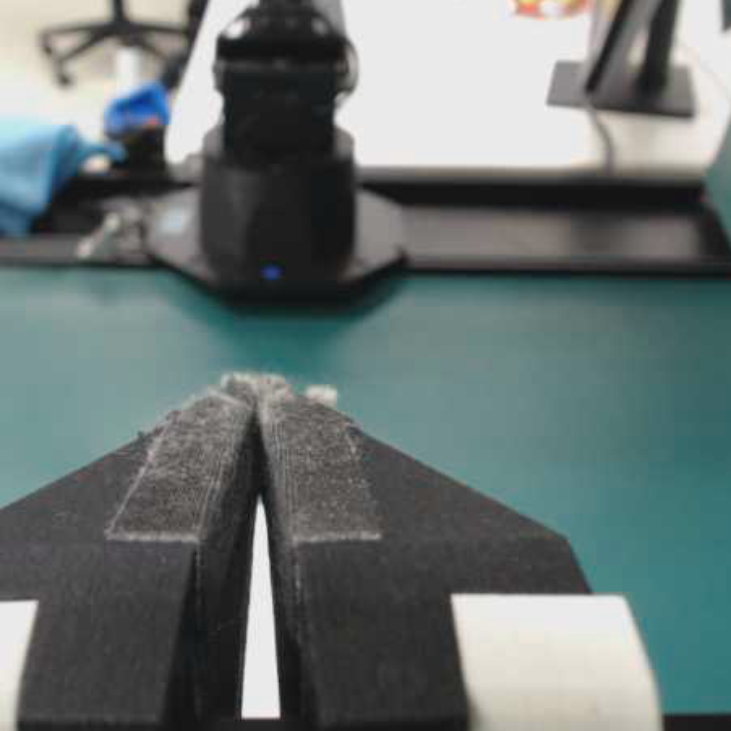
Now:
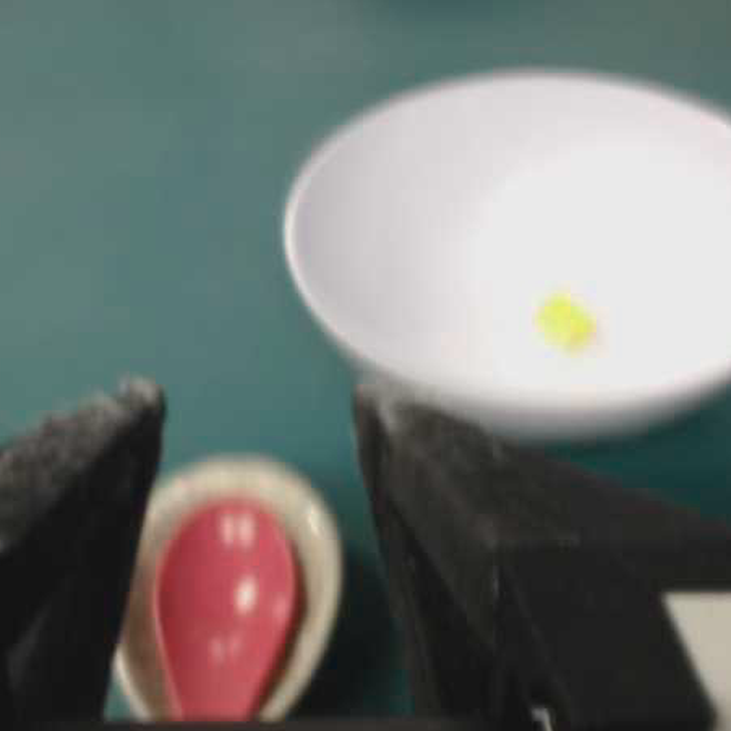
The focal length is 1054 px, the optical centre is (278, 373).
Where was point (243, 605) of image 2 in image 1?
out of view
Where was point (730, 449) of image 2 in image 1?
out of view
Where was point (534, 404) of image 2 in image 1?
out of view
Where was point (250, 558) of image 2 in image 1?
out of view
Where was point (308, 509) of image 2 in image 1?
out of view
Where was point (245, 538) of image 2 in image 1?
out of view
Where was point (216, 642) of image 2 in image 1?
out of view
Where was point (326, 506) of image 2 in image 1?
out of view
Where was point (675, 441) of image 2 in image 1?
out of view
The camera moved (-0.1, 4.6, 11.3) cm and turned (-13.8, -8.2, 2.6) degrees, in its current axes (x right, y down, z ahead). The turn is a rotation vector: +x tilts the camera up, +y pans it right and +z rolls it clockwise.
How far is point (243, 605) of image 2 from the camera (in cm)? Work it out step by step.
Same point in image 1: out of view, so can't triangulate
Estimated depth ≈ 29.0 cm
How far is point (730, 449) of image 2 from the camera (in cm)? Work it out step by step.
Same point in image 1: out of view, so can't triangulate
Estimated depth ≈ 33.3 cm
